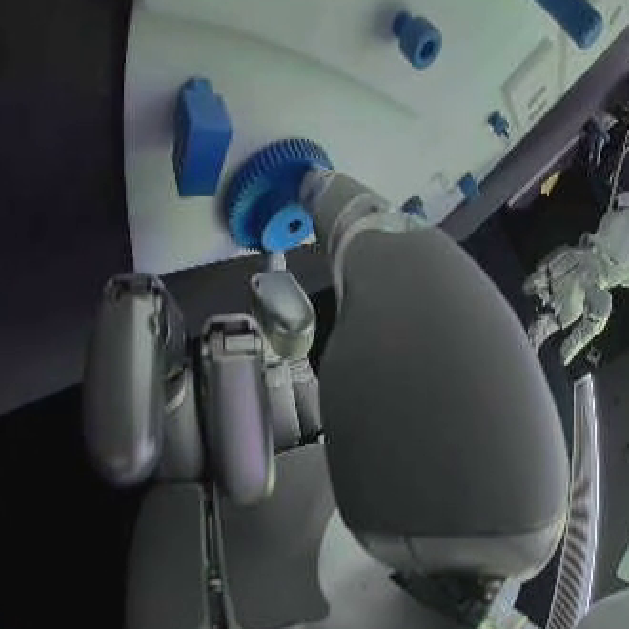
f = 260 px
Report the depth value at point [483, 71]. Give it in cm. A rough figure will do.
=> It's 11 centimetres away.
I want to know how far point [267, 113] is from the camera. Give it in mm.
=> Looks like 90 millimetres.
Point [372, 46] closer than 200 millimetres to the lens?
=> Yes.
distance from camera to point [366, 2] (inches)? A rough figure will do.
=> 2 inches or so.
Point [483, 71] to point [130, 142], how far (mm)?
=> ~187 millimetres
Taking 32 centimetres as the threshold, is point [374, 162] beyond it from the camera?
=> No.
